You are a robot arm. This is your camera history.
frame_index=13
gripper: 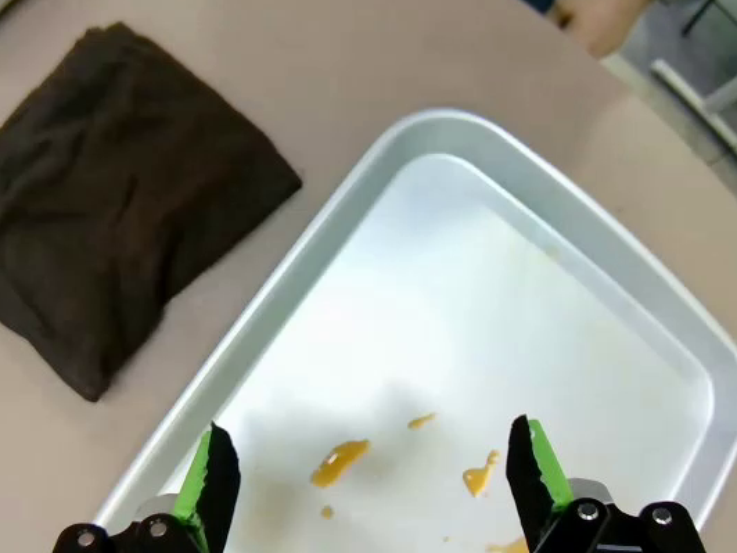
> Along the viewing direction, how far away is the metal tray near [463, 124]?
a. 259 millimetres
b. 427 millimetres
a
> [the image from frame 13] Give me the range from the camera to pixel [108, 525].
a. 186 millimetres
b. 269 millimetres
a
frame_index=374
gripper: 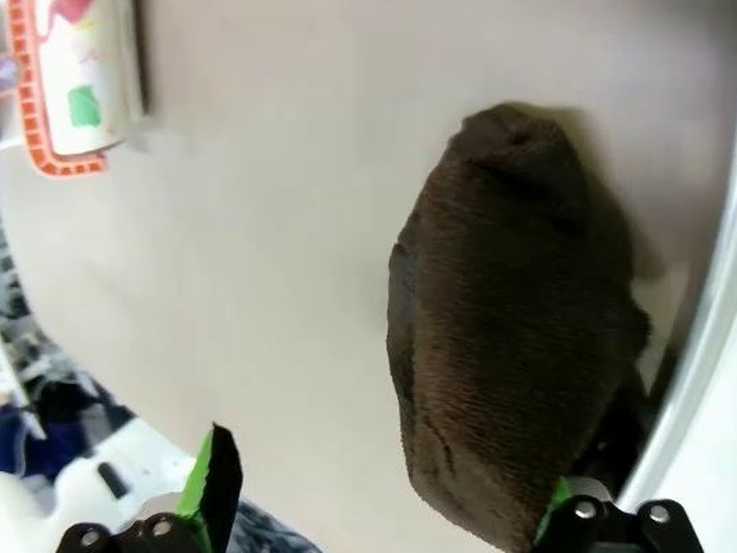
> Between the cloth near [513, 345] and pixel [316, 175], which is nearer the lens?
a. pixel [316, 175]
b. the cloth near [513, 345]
b
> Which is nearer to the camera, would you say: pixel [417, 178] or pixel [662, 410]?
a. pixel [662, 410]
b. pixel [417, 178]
a
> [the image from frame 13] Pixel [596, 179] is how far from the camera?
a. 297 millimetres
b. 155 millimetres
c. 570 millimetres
a
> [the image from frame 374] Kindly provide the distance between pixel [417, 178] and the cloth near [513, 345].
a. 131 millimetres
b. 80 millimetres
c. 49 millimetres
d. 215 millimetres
b
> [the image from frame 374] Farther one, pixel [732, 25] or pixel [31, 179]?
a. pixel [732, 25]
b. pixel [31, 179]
b
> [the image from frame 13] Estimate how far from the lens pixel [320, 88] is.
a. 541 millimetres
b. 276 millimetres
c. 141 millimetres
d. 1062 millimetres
b
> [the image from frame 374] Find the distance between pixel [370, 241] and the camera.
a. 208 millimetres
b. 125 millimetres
a
